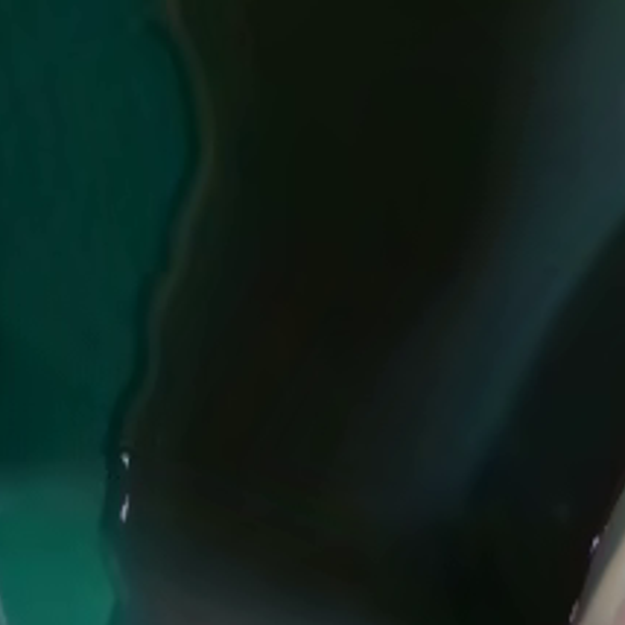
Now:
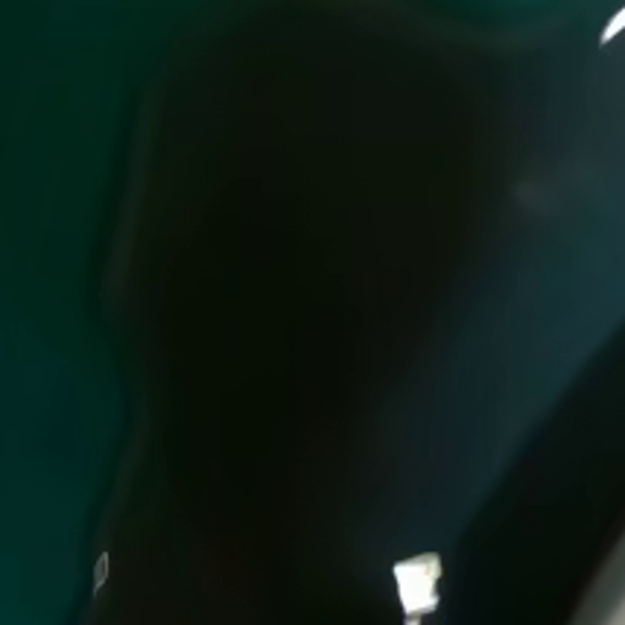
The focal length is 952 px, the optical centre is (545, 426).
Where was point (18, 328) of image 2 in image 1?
[66, 71]
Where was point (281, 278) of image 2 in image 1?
[355, 24]
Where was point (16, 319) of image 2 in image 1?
[63, 60]
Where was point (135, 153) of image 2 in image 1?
out of view
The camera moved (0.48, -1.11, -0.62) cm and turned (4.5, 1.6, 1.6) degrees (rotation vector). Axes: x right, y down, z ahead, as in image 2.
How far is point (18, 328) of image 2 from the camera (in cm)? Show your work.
Match in image 1: (66, 71)
Lens distortion: small
Without the rotation = (66, 71) rotated by (-4.5, -1.6, -1.6) degrees = (36, 163)
Parallax in y = 163 − 328 = -165 px
Pixels from centre = 163 − 426 = -263 px
Depth = (focal length × move down − pixels from centre × move ahead) / parallax = (952 × (-1.11) − (-263) × (-0.62)) / (-165) = (-1056.72 − 163.06) / (-165) = -1219.78 / (-165) = 7.4 cm
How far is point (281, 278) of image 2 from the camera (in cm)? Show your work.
Match in image 1: (355, 24)
Lens distortion: small
Without the rotation = (355, 24) rotated by (-4.5, -1.6, -1.6) degrees = (323, 113)
Parallax in y = 113 − 278 = -165 px
Pixels from centre = 113 − 426 = -313 px
Depth = (focal length × move down − pixels from centre × move ahead) / parallax = (952 × (-1.11) − (-313) × (-0.62)) / (-165) = (-1056.72 − 194.06) / (-165) = -1250.78 / (-165) = 7.6 cm
